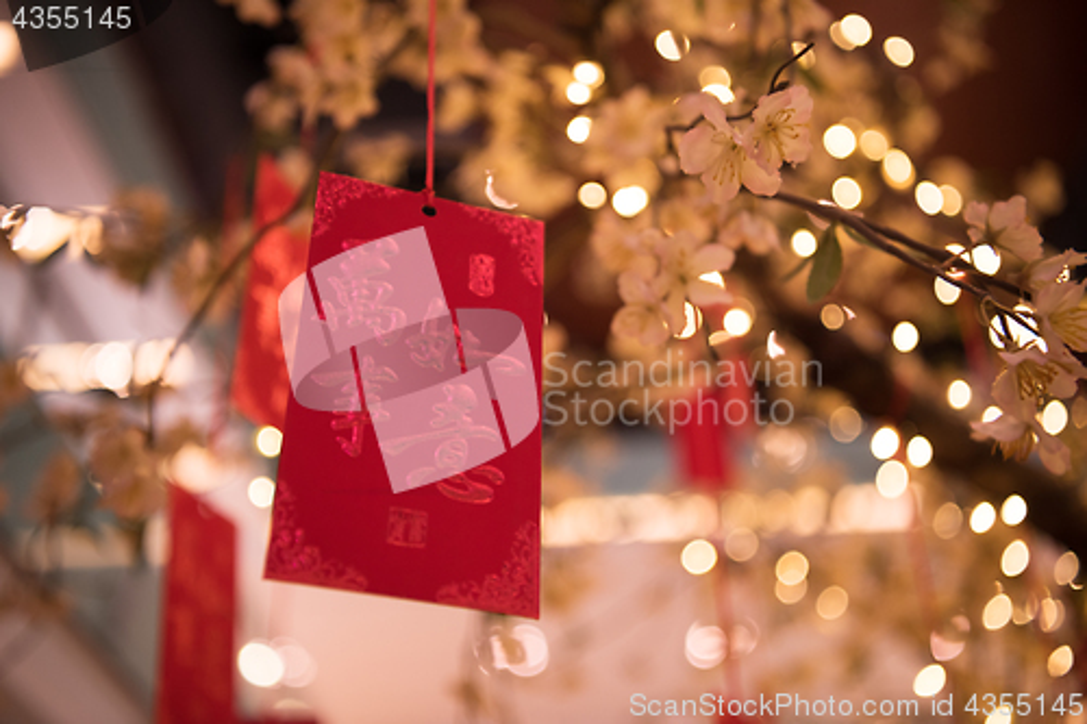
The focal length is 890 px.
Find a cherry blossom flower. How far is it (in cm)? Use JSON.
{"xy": [722, 157], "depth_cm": 25.2}
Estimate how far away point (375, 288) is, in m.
0.26
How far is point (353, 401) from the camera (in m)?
0.25
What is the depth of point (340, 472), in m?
0.25
